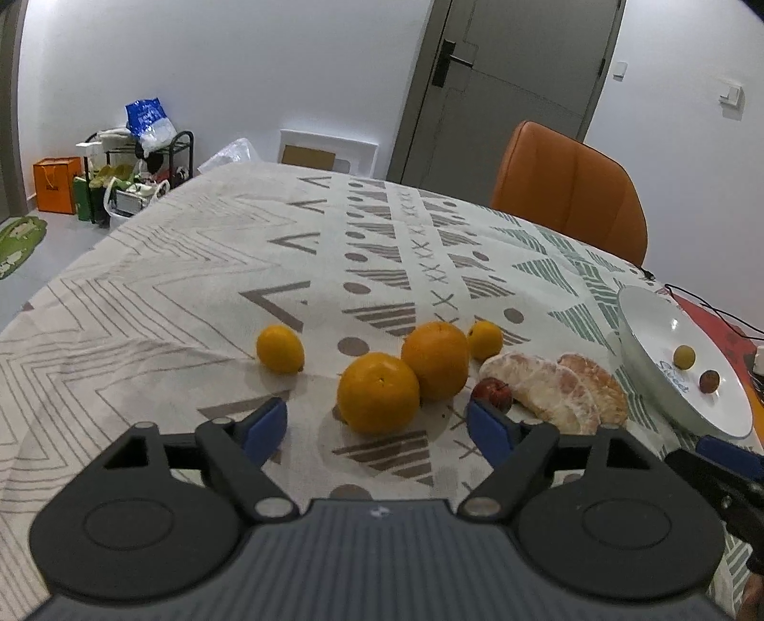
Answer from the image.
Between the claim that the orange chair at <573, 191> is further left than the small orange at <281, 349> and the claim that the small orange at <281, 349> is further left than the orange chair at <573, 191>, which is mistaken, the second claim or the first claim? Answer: the first claim
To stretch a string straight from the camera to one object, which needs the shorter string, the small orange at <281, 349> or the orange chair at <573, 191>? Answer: the small orange
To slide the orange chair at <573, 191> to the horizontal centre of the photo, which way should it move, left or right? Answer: left
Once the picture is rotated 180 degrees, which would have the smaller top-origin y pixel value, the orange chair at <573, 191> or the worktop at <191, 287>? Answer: the worktop
